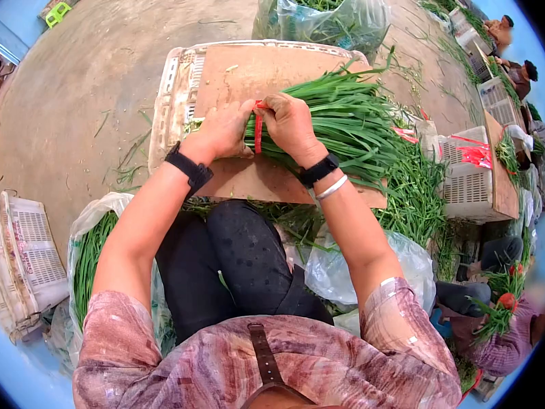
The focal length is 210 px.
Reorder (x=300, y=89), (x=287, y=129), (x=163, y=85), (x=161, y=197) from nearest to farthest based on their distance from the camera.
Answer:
1. (x=161, y=197)
2. (x=287, y=129)
3. (x=300, y=89)
4. (x=163, y=85)

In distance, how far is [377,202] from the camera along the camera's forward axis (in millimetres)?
432

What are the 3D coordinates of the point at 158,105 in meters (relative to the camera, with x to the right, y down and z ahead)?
(-0.266, -0.233, 0.399)

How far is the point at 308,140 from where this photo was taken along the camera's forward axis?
0.278m

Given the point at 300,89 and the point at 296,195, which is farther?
the point at 296,195

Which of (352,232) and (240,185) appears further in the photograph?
(240,185)

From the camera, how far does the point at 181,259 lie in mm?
357

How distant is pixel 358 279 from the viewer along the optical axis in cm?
28.3

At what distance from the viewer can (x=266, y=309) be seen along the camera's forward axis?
356 millimetres

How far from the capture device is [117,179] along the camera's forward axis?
2.327 feet

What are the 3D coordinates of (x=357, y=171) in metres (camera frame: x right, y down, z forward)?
(0.177, -0.065, 0.403)

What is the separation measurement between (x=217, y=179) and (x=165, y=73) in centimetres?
32.8

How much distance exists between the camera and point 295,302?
382 mm

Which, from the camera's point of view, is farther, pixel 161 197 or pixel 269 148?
pixel 269 148

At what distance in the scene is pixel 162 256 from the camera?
354mm

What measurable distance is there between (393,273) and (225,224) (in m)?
0.296

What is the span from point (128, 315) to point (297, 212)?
63.8cm

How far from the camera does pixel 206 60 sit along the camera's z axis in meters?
0.403

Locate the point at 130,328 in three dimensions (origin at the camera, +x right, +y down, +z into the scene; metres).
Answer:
(-0.128, 0.119, 0.136)

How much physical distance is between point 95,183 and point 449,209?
1691 millimetres

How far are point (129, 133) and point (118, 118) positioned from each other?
0.413 feet

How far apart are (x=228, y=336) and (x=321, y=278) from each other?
0.479m

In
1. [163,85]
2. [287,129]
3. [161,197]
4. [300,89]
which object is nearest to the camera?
[161,197]
